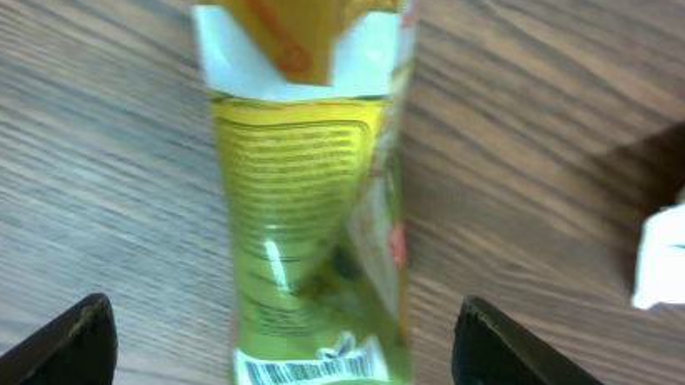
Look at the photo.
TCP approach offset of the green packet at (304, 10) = 0.023 m.
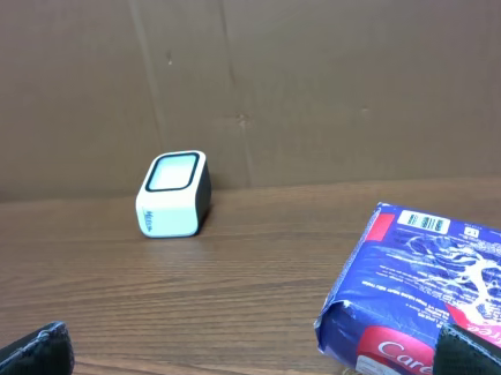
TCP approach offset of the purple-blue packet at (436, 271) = 0.117 m.
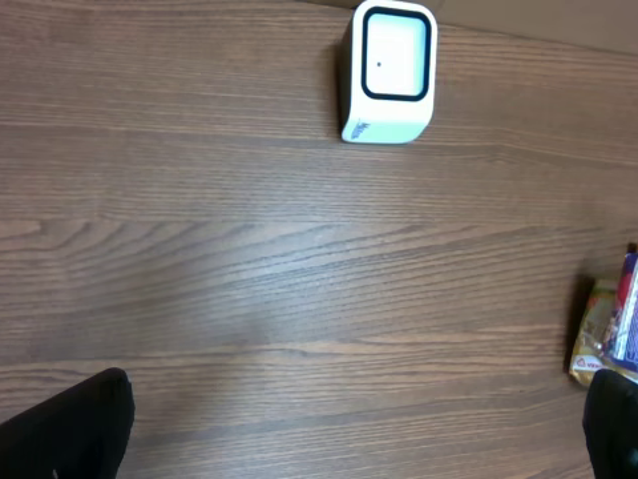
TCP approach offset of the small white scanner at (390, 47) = 0.389 m.
